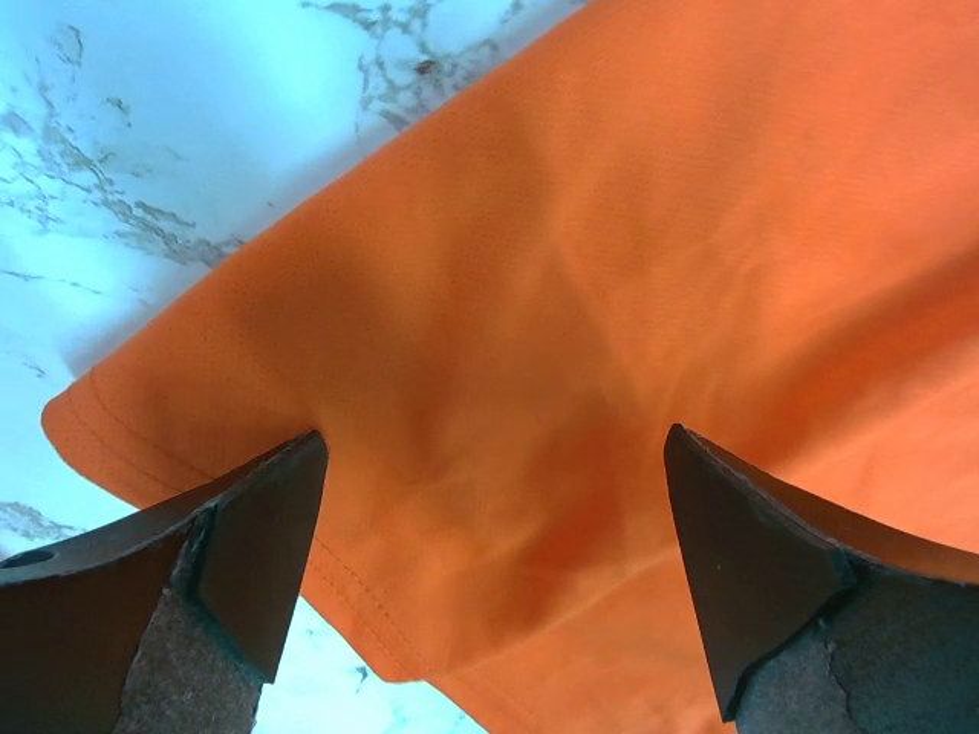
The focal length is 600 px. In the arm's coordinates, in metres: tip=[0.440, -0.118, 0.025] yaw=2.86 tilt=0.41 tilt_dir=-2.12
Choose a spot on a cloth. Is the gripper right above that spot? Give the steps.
Cloth: at (695, 214)
Spot straight below the gripper: (488, 426)
Error right in the picture ≈ 0.049 m
Error up in the picture ≈ 0.054 m
Picture right, in the arm's axes = (cos(yaw), sin(yaw)) = (cos(2.86), sin(2.86)) = (-0.961, 0.278)
Picture up, in the arm's axes = (-sin(yaw), cos(yaw)) = (-0.278, -0.961)
Move = error right × picture right + error up × picture up = 0.049 × (-0.961, 0.278) + 0.054 × (-0.278, -0.961) = (-0.062, -0.038) m
Target = tip + move = (0.440, -0.118) + (-0.062, -0.038) = (0.378, -0.156) m
Length of the move = √((-0.062)² + (-0.038)²) = 0.073 m
Lined up (within 0.02 m)? 0.073 ≥ 0.02, so no
